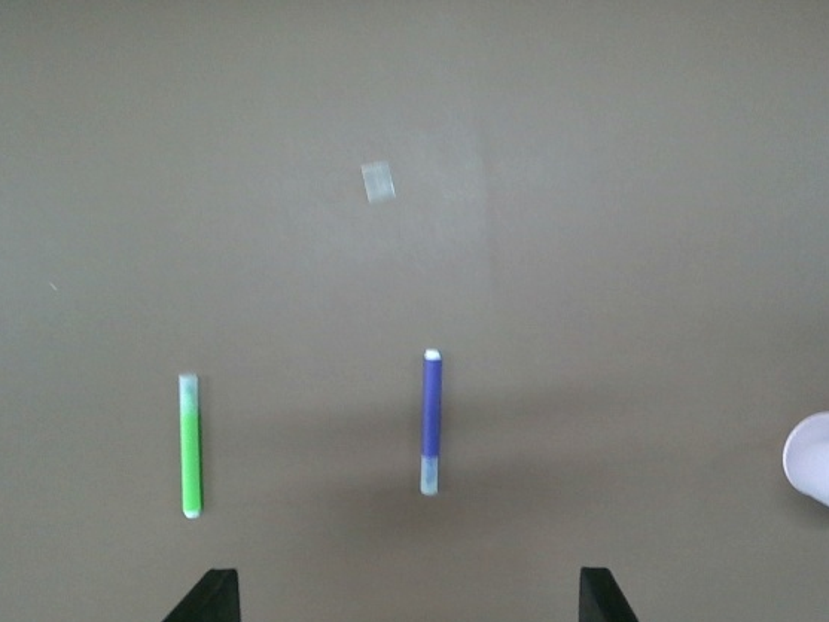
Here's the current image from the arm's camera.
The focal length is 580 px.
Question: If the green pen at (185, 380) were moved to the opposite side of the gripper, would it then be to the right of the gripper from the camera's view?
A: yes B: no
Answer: A

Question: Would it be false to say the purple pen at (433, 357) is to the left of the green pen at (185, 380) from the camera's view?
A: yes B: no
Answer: A

